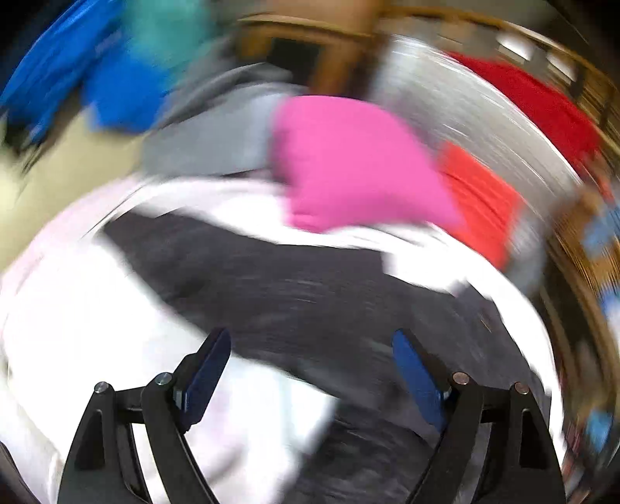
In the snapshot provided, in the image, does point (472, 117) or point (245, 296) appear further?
point (472, 117)

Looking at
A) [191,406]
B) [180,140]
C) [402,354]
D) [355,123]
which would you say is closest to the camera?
[191,406]

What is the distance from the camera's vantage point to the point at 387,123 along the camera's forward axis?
453 millimetres

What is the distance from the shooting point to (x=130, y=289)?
208 millimetres

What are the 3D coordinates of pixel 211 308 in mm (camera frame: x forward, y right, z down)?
(222, -98, 42)

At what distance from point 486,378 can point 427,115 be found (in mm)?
916

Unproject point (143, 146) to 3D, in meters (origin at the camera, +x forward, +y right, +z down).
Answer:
(0.323, -0.310, -0.223)

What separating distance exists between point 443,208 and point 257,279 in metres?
0.421

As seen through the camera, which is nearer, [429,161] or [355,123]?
[355,123]

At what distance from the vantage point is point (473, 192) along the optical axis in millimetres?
700

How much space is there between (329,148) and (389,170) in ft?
0.387

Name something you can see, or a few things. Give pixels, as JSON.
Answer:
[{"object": "white cover", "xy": [78, 317]}]

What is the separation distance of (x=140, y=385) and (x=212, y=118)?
0.493m

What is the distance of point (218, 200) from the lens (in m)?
0.365

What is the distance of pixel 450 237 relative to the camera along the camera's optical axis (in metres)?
0.590

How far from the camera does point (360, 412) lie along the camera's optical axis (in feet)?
0.628

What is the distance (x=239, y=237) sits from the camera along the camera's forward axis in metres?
0.296

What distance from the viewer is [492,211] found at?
0.685 metres
